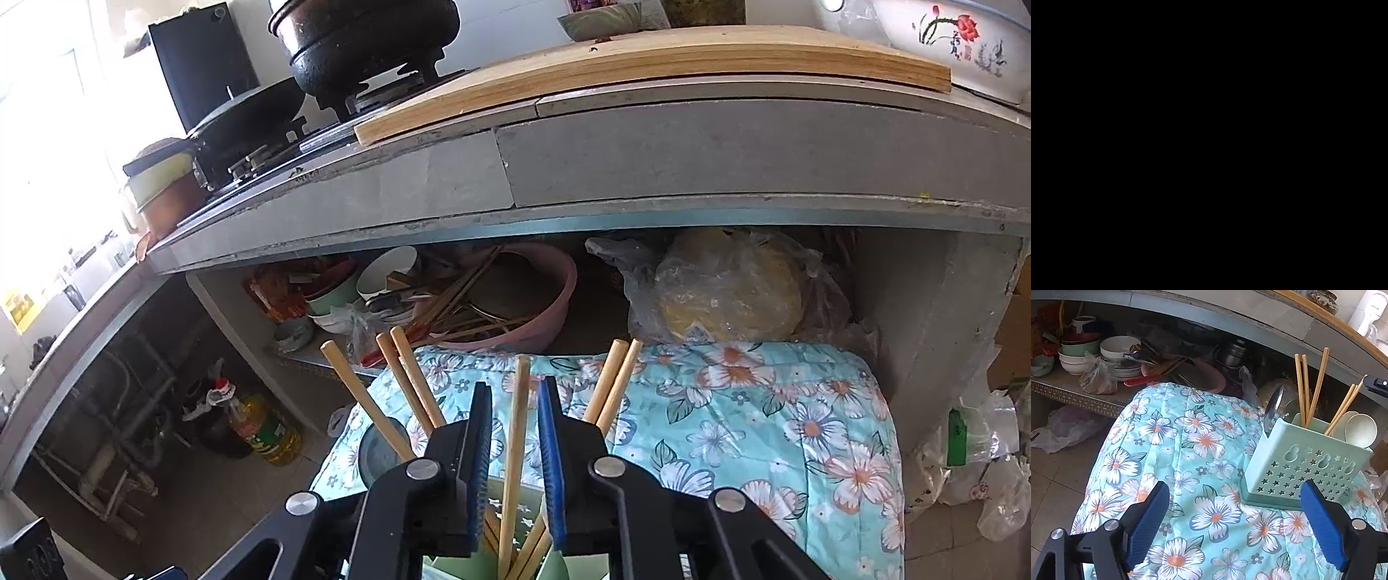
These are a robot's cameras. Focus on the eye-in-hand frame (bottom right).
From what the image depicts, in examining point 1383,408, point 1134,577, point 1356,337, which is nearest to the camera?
point 1134,577

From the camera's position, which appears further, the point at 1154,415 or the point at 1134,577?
the point at 1154,415

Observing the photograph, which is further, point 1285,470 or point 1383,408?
point 1383,408

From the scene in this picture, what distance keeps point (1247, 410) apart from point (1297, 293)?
0.57 meters

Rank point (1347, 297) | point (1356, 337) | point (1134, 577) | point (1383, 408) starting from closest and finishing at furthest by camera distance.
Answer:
point (1134, 577), point (1356, 337), point (1383, 408), point (1347, 297)

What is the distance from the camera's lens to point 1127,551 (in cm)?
6.5

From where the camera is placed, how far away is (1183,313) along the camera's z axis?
0.37 meters

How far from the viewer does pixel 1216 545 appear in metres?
0.24

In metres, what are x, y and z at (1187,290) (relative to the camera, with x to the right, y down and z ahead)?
(-0.048, -0.261, 0.312)

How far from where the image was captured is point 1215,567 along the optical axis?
0.699 feet

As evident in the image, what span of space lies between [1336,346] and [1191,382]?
423 millimetres

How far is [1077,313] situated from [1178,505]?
1091 mm

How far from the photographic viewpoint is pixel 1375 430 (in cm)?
25.4

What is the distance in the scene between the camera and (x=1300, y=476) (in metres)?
0.27

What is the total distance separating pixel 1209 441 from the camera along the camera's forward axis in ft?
1.21

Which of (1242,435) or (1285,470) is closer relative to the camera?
(1285,470)

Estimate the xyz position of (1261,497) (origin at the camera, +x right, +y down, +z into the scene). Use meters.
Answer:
(0.078, 0.094, 0.296)

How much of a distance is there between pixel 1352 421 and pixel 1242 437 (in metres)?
0.21

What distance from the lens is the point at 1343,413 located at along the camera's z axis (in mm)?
283

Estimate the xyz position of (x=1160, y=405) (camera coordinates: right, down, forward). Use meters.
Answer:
(-0.100, -0.060, 0.412)

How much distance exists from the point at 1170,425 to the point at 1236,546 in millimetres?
236

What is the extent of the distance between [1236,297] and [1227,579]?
441mm

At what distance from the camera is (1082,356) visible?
1.824 feet
